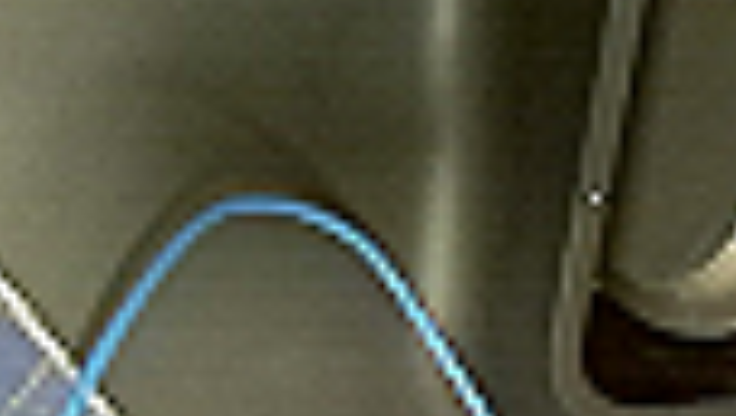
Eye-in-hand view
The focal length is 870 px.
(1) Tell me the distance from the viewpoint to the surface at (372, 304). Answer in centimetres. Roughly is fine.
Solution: 25 centimetres.
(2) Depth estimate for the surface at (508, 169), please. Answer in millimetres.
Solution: 240 millimetres.
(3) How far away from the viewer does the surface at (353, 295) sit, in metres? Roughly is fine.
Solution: 0.25 metres.
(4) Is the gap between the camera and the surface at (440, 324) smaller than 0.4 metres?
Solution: Yes.
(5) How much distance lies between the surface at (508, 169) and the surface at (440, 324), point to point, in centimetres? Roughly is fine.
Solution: 5 centimetres.
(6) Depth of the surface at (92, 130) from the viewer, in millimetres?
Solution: 212 millimetres.
